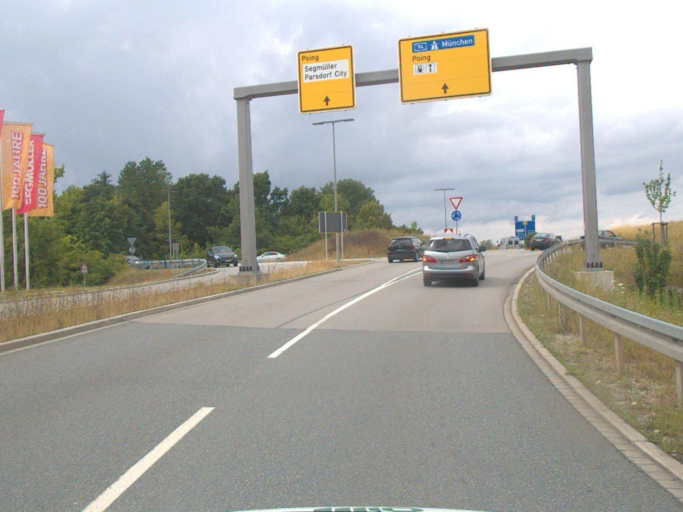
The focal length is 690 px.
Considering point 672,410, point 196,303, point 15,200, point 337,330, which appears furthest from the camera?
point 15,200

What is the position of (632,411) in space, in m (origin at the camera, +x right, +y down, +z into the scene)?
(2.65, 1.35, 6.31)

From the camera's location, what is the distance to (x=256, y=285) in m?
22.3

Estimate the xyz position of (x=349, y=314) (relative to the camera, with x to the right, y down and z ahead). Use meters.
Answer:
(0.18, 1.20, 14.90)

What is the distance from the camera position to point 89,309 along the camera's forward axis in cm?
1349

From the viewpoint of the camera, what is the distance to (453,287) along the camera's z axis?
21338 millimetres

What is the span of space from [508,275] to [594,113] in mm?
7008

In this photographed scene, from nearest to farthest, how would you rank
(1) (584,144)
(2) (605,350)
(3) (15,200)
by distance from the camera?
(2) (605,350) < (1) (584,144) < (3) (15,200)

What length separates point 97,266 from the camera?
191 ft

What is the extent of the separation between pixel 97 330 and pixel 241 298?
6.70m

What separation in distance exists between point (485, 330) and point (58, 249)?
37.0m

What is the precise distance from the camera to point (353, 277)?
2723 cm

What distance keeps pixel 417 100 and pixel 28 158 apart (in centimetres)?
2023

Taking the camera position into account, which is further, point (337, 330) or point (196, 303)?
point (196, 303)

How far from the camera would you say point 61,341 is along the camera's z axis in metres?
10.9

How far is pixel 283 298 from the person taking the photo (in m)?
18.8

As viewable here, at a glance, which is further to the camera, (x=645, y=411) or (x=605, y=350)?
(x=605, y=350)

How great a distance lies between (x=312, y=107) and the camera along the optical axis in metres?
23.6

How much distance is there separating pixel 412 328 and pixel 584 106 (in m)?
12.6

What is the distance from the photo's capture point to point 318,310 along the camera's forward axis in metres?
16.0

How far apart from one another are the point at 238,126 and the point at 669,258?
2038 cm

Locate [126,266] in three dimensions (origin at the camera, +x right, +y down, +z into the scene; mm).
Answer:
(-18542, 845, 59328)
